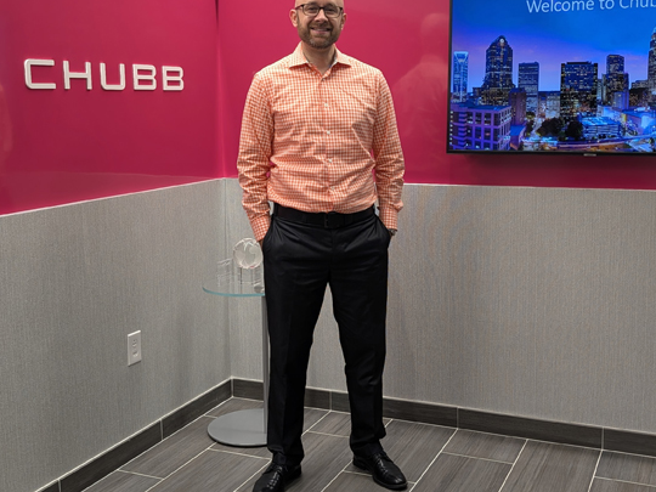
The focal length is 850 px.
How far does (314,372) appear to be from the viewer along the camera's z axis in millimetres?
3933

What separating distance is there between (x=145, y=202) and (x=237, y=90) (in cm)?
77

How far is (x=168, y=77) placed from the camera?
3.56m

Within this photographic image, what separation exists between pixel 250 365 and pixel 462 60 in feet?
5.68

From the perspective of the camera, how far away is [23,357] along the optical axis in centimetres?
287

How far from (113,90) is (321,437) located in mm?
1630

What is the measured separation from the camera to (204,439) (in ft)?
11.9

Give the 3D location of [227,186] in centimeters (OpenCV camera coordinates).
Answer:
(-46, -28, 397)

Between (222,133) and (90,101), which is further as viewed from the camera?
(222,133)

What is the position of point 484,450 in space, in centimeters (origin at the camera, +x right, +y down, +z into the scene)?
(63, 83, 344)

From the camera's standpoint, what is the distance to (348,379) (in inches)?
126

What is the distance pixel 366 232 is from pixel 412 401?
1.06 m

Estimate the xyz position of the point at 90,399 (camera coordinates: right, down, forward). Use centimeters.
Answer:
(-88, 57, 320)

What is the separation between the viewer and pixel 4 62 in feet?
9.02

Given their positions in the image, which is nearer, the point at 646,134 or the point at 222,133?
the point at 646,134

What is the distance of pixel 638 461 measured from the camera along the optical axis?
3.32 metres

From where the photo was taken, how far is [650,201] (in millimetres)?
3200

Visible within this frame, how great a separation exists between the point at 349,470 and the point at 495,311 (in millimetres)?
889

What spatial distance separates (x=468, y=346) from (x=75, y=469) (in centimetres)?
162

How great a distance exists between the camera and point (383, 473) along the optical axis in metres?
3.12
